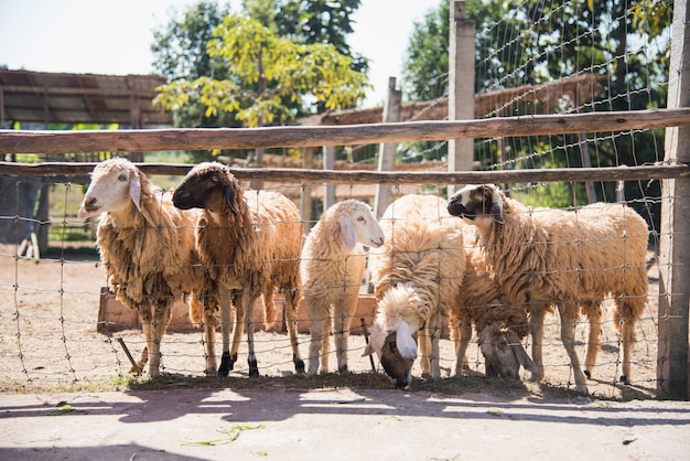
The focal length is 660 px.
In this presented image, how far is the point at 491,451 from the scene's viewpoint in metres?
3.63

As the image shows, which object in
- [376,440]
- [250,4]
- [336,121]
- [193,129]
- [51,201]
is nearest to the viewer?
[376,440]

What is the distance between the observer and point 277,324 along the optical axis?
26.2ft

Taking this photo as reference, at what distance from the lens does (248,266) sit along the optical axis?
18.3ft

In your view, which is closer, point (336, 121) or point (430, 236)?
point (430, 236)

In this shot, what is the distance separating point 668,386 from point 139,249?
4416mm

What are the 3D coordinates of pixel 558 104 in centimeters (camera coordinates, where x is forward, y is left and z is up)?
(1284, -415, 246)

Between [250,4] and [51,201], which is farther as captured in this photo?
[51,201]

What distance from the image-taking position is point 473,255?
618cm

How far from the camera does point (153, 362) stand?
5.38 m

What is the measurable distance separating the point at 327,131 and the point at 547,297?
7.90 ft

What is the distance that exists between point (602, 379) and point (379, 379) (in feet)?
8.27

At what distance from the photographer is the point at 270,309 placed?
21.5 feet

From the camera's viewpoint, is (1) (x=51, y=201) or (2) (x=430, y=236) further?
(1) (x=51, y=201)

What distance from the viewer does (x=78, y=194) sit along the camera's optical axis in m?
33.9

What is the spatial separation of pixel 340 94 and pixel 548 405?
32.2ft

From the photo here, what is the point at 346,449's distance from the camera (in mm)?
3605

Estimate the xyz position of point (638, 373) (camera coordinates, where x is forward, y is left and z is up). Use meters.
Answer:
(6.60, -2.94, -1.43)

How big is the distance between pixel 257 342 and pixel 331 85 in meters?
7.73

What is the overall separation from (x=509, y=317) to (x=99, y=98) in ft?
50.0

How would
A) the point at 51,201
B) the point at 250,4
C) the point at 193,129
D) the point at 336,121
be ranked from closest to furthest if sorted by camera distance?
the point at 193,129, the point at 336,121, the point at 250,4, the point at 51,201

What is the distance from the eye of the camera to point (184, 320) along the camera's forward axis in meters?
7.81

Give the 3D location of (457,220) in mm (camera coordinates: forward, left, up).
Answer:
(6410, -1098, 102)
